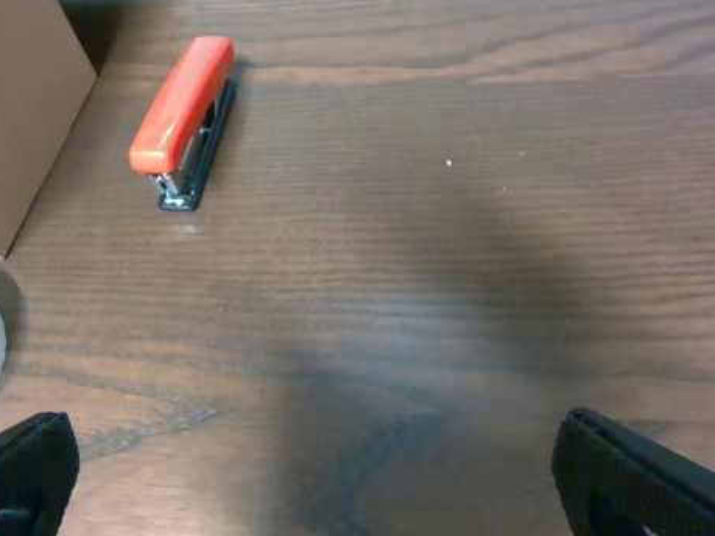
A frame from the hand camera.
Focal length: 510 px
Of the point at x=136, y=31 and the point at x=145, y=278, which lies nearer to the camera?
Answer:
point at x=145, y=278
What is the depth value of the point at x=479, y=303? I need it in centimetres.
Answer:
21.1
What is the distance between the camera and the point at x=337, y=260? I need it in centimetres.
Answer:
22.3
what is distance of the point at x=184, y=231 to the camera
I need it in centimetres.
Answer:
23.3
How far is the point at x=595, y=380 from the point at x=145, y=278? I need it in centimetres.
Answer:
18.8
